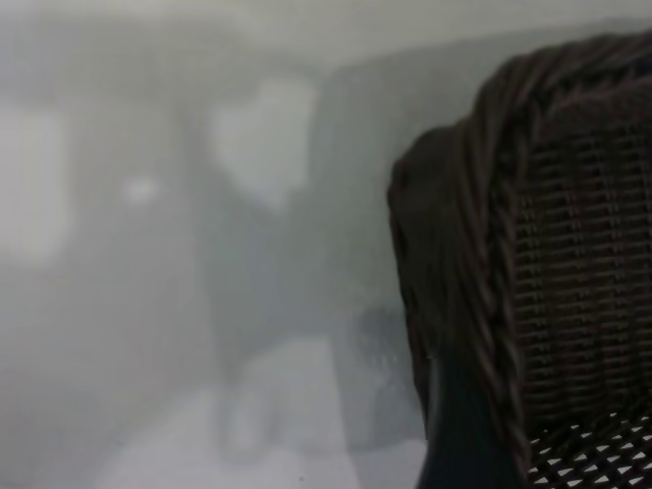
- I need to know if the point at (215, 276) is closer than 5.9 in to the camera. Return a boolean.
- false
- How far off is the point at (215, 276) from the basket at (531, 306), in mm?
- about 139 mm
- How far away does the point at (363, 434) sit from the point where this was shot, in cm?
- about 26.8 cm
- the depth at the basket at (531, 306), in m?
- about 0.278 m
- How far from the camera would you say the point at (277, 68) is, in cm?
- about 23.6 cm
